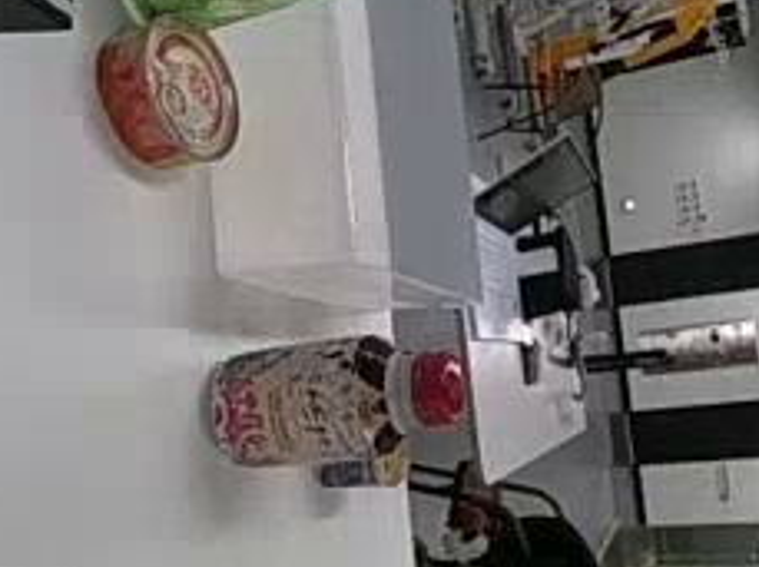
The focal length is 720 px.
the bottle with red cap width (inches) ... 2.4
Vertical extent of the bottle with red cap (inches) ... 5.1
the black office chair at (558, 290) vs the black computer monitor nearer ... black computer monitor
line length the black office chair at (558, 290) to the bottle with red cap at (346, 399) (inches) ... 52.0
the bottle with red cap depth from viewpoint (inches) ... 14.0
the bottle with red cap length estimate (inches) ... 5.3
